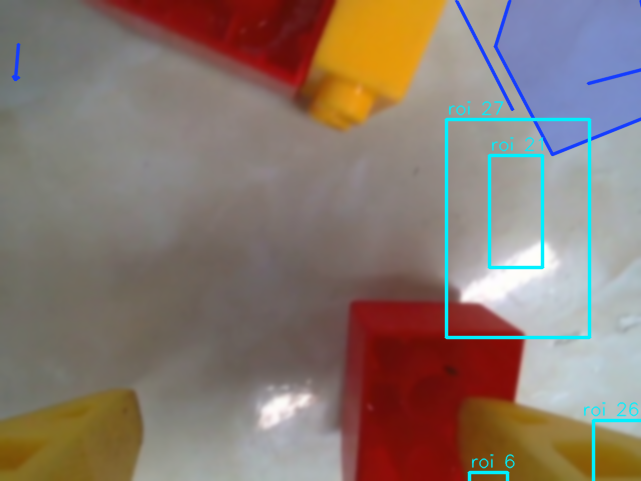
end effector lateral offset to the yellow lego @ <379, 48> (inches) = 0.5 right
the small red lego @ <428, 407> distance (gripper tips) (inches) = 1.0
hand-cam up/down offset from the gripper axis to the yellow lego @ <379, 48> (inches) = 2.8 up
